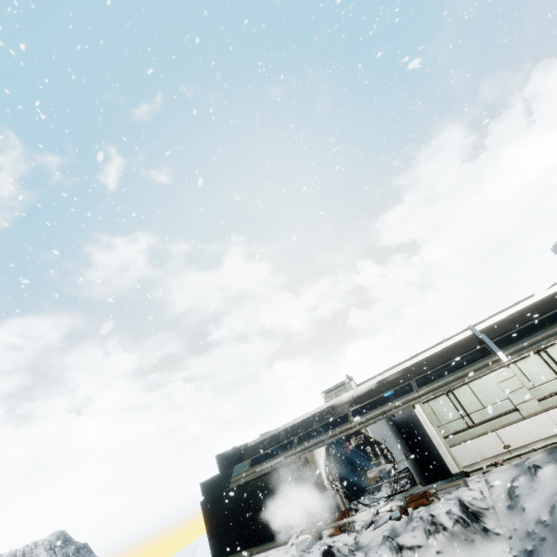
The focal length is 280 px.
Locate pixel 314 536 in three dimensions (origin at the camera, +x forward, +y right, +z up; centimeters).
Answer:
(1180, 153, -1093)

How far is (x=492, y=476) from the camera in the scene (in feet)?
32.9

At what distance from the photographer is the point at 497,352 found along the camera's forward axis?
37.3 feet

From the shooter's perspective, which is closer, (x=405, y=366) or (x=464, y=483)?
(x=464, y=483)

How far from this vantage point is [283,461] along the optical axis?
15031 millimetres

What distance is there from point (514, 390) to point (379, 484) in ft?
32.5

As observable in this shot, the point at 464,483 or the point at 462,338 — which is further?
the point at 462,338

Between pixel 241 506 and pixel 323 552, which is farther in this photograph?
pixel 241 506

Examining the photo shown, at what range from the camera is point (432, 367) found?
45.8ft

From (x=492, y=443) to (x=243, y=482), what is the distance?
489 inches

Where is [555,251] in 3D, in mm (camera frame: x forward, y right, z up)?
(17656, 17573, 1738)

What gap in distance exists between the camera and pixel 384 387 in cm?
1512

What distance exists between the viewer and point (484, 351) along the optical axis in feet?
51.3

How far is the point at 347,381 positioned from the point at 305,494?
299 inches

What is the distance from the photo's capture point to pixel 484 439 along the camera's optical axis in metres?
10.7

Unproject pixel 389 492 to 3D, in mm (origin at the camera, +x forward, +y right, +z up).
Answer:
(12328, 4912, -9458)

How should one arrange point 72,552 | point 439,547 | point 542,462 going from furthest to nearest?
point 72,552
point 542,462
point 439,547

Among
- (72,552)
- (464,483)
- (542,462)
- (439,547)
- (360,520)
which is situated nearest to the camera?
(439,547)

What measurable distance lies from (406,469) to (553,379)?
33.3 feet

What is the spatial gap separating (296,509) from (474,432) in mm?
9132

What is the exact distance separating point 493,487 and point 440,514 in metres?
2.48

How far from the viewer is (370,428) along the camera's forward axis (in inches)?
484

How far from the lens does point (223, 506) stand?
15.9 metres
